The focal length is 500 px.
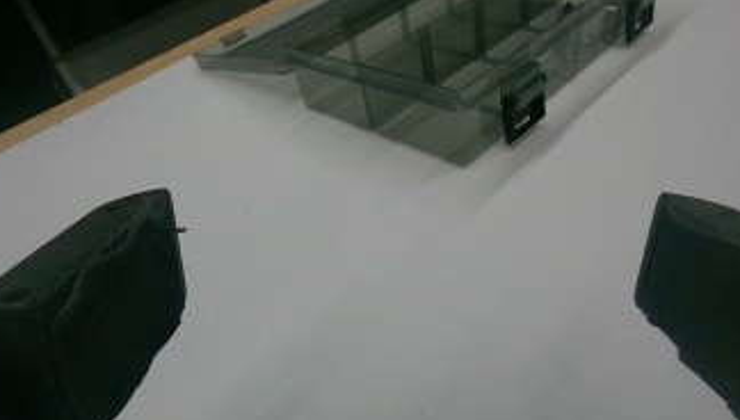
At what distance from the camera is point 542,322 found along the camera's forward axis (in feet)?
0.538

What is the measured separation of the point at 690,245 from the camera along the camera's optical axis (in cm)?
7.8

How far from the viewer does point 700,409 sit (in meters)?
0.133

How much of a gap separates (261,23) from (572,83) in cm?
27.8

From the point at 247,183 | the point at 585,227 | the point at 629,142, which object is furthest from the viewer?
the point at 247,183

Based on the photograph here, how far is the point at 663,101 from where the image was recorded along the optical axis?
0.246 m

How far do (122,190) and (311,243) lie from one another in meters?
0.136

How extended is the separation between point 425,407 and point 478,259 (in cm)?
6.4

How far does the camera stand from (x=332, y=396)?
0.520ft

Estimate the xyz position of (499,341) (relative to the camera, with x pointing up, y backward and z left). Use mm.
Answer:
(-43, -162, -43)

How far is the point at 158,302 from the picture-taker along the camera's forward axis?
3.36 inches

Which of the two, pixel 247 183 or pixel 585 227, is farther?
pixel 247 183

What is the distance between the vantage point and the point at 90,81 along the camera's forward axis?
1544 millimetres

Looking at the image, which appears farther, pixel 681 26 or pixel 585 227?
pixel 681 26

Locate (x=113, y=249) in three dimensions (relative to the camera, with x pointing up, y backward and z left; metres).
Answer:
(-0.006, -0.075, 0.039)

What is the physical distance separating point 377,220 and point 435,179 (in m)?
0.036

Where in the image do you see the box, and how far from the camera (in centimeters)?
[451,51], 29.5 centimeters

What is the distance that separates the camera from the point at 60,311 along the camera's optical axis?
0.063 metres
